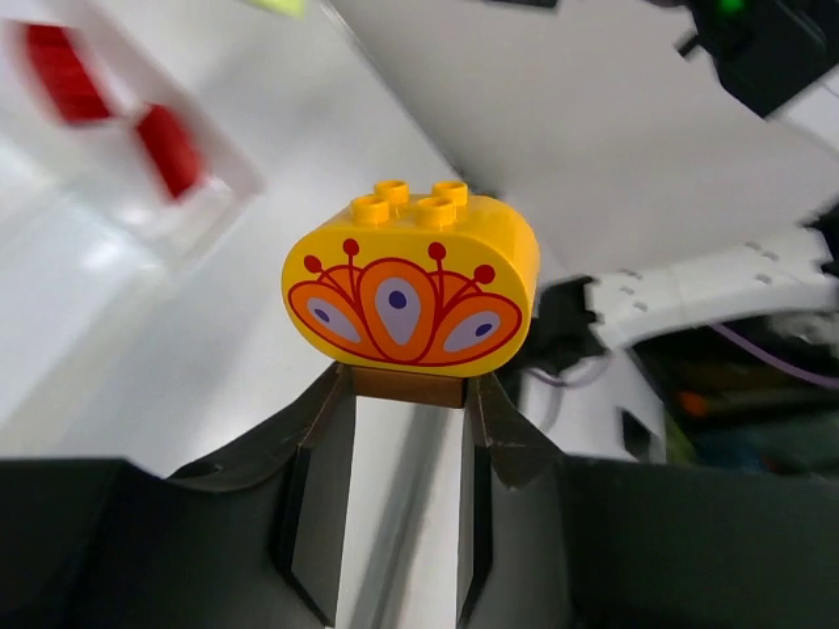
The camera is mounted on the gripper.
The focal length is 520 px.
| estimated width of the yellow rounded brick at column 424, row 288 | 5.5 centimeters |
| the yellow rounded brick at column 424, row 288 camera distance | 11.3 centimeters |
